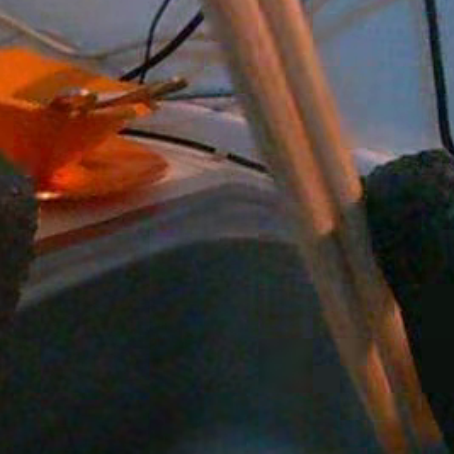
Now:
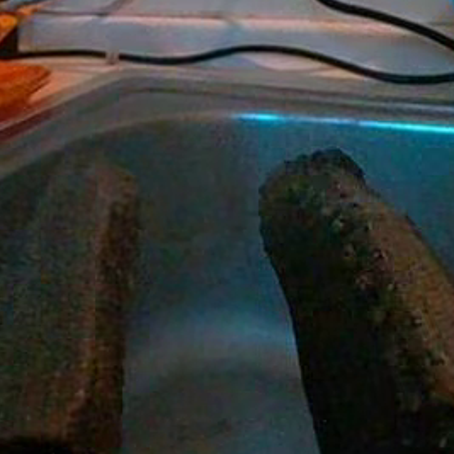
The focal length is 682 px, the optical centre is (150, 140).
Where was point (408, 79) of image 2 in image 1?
out of view
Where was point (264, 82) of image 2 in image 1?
hidden
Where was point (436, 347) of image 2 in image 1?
on the gripper
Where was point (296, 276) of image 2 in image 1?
on the gripper
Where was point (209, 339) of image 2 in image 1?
out of view
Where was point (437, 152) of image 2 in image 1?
out of view
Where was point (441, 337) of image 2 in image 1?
on the gripper
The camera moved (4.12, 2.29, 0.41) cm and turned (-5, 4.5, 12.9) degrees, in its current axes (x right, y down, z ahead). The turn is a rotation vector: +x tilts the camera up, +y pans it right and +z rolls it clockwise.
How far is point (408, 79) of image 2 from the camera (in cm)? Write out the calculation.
In image 1: out of view, so can't triangulate
Depth by eye ≈ 46.3 cm
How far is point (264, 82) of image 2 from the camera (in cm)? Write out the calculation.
In image 1: hidden, so can't triangulate
Depth by eye ≈ 49.2 cm
